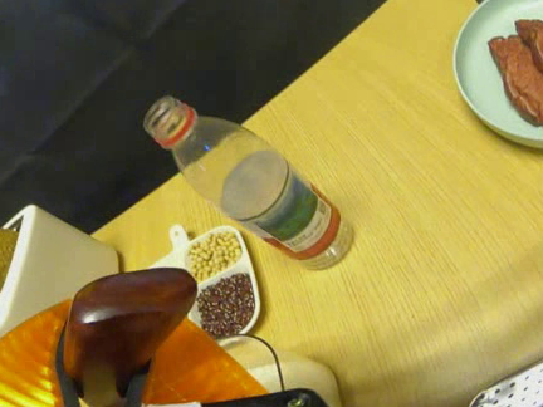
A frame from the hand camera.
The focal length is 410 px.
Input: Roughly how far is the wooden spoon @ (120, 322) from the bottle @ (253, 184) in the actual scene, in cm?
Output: 20.2
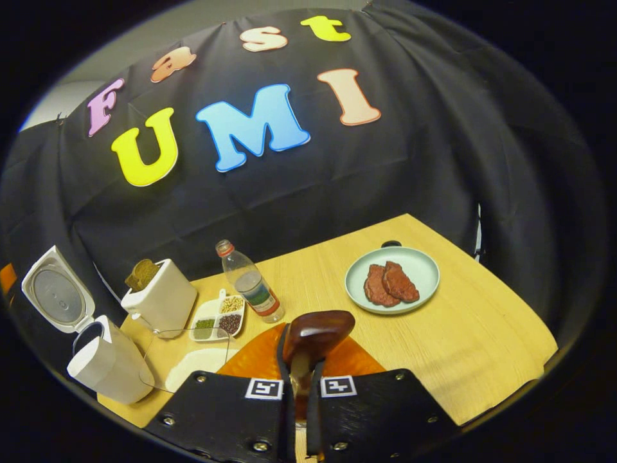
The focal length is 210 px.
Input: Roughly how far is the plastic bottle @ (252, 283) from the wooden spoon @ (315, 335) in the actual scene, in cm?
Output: 30.8
